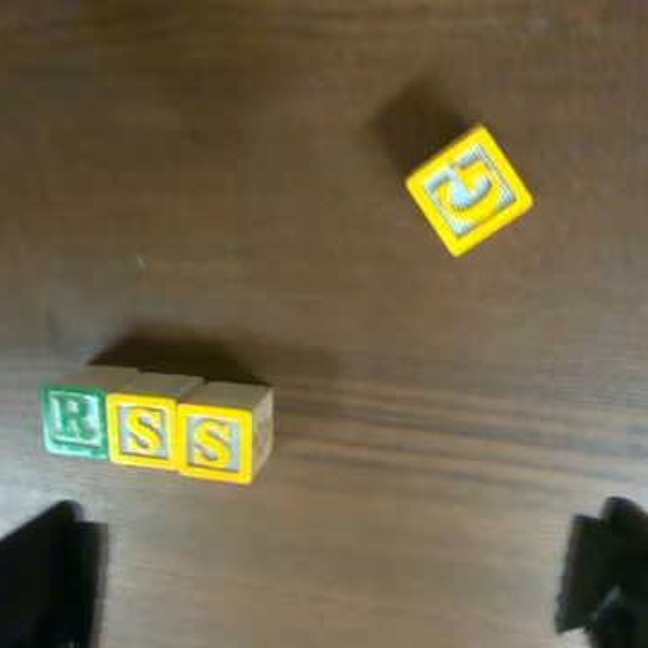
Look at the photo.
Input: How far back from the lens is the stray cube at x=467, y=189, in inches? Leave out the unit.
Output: 7
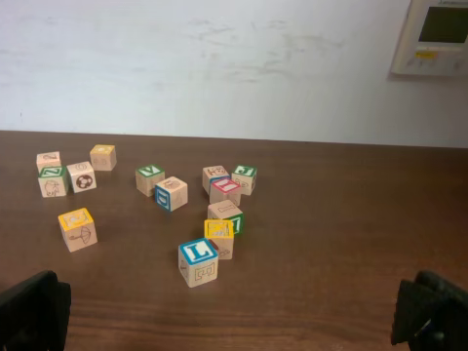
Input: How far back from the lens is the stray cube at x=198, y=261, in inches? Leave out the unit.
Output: 12
